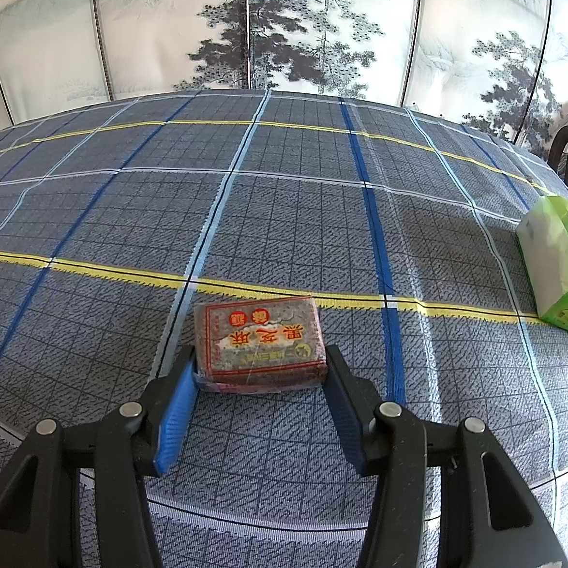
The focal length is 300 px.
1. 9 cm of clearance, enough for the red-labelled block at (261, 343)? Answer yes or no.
Yes
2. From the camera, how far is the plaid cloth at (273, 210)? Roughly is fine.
The plaid cloth at (273, 210) sits about 19 cm away.
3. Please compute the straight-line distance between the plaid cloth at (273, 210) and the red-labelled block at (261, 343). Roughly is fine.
Roughly 11 cm.
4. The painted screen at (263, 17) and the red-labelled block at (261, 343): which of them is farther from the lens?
The painted screen is the farther one.
